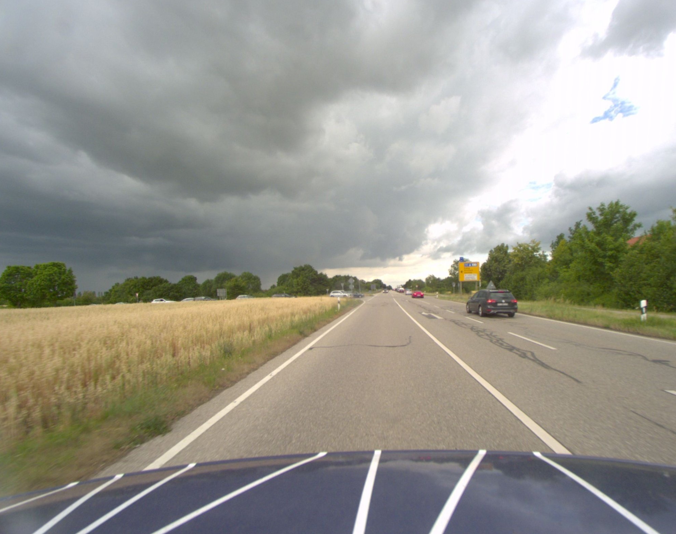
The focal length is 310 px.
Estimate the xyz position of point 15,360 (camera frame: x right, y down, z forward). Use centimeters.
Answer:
(-445, 135, 489)

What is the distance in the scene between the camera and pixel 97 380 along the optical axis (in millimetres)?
5137

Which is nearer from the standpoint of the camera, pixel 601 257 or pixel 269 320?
pixel 269 320

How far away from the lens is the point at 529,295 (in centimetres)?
3111

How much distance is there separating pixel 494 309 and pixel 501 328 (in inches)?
77.3

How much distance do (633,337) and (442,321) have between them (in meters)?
7.58

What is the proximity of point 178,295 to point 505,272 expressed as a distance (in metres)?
76.7

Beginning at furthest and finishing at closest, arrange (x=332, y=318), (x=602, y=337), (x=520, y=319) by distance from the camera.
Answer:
(x=332, y=318), (x=520, y=319), (x=602, y=337)

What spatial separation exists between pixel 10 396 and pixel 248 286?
7875 centimetres

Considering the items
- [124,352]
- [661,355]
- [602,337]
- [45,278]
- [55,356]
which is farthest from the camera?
[45,278]

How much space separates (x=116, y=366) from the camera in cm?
546

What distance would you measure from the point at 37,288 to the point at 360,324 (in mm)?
65074

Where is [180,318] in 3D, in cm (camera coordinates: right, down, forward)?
(-429, 148, 920)

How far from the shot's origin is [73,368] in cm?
526

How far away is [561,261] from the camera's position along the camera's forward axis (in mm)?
32469

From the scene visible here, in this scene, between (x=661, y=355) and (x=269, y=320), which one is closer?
(x=661, y=355)

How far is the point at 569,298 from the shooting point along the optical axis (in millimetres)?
24398

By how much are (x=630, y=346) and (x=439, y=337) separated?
5.36 metres

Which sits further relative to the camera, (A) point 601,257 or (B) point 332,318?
(A) point 601,257

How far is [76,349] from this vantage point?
584cm

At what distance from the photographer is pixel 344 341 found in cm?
987

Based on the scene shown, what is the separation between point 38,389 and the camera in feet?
14.2

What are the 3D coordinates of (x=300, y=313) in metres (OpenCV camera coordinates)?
(-1.84, 2.48, 16.54)
